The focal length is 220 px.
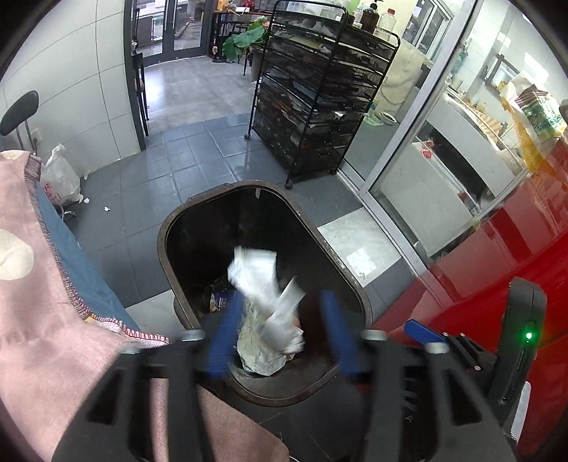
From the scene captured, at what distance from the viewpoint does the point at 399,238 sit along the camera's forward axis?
3.323 ft

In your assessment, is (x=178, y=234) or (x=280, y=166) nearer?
(x=178, y=234)

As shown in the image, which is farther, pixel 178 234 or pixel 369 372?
pixel 178 234

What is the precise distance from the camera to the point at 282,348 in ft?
1.225

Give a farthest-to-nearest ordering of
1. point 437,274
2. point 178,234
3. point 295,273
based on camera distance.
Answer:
point 437,274, point 295,273, point 178,234

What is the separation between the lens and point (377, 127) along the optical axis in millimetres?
1724

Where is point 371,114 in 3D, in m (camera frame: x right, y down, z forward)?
(0.816, -1.181, 1.717)

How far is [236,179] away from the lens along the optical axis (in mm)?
1040

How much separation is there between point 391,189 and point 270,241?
0.868 metres

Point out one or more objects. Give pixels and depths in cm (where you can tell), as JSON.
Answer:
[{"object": "black wire rack", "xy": [320, 89]}, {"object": "blurred crumpled white paper", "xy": [263, 277]}, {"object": "dark brown trash bin", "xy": [167, 227], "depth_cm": 26.3}]

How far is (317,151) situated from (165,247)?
2.907 ft

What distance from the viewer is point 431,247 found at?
0.914m

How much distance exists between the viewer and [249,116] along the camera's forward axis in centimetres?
138.5

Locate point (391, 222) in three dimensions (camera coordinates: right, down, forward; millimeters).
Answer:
(539, -83, 1021)

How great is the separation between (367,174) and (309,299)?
1.013 meters

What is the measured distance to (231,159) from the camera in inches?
43.65

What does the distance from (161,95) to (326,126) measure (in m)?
2.038

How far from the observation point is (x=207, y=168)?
1.044m
